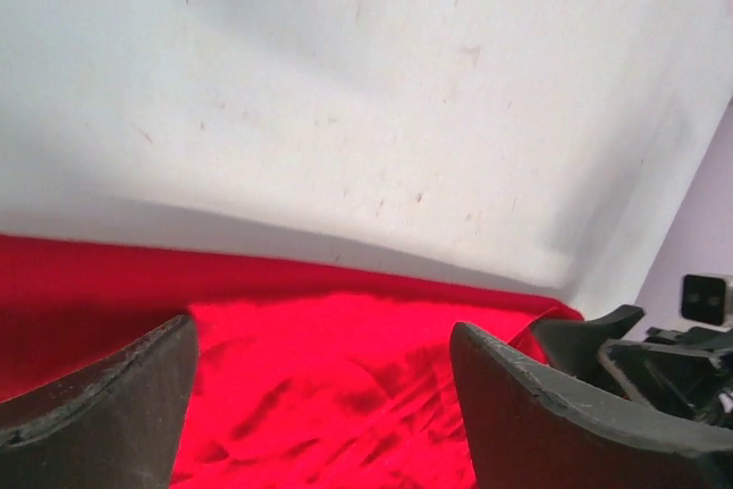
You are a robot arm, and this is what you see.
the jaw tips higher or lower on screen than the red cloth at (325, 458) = Higher
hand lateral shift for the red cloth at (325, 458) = Right 0.1 cm
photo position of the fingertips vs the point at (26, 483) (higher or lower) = Higher
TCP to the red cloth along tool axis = 1.3 cm
